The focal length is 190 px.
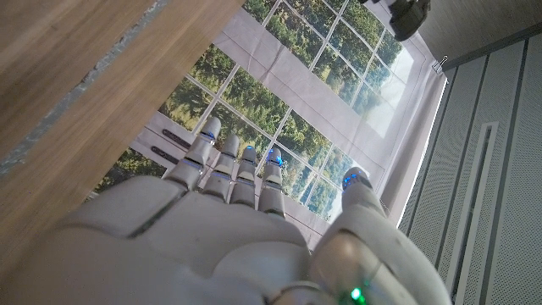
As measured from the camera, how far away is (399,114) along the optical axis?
0.771 meters

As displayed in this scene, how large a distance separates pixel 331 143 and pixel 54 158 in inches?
24.64

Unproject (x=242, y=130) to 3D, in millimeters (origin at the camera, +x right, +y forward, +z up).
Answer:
(-90, 536, 75)

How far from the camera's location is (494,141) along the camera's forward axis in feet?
3.837

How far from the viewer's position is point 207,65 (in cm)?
50.7

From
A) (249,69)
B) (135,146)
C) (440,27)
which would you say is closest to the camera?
(135,146)

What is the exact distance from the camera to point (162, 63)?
1.083ft

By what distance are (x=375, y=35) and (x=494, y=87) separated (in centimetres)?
129.2

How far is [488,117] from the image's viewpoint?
1264 millimetres

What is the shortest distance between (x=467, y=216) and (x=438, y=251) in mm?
245

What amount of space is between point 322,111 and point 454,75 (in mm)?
1811

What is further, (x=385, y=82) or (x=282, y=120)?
(x=385, y=82)

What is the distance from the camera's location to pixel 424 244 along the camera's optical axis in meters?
1.180

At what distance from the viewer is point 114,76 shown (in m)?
0.240

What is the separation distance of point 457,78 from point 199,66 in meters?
2.122

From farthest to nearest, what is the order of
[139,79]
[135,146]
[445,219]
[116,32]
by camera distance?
1. [445,219]
2. [135,146]
3. [139,79]
4. [116,32]

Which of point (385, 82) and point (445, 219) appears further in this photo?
point (445, 219)

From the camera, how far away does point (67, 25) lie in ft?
0.498

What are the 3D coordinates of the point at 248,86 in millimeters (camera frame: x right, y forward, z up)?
(-75, 548, 194)

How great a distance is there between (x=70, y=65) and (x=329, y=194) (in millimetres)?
625

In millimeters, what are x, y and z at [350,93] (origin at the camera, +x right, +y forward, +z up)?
(274, 685, 220)

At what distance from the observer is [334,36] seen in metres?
0.669

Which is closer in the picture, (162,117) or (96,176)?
(96,176)
